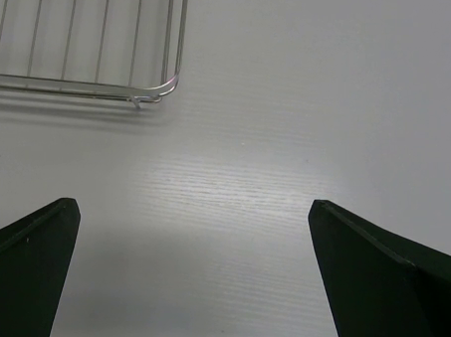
gripper lateral delta to the dish rack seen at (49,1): 0.138 m left
the dish rack forward separation from the gripper tips along the gripper's axis: 0.277 m
